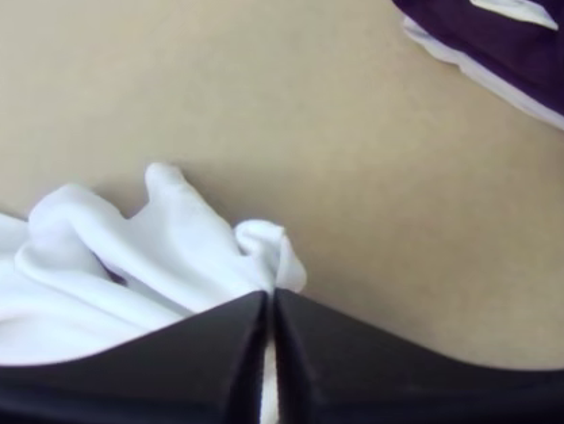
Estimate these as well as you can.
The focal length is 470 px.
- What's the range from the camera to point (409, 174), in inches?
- Around 12.0 inches
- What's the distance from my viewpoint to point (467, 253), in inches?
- Around 11.2 inches
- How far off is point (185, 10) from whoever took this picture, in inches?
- Around 14.4 inches
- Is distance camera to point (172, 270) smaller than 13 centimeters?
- No
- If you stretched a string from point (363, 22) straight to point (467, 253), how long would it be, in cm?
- Around 19.2 centimeters
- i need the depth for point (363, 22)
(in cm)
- Around 33.8 centimeters
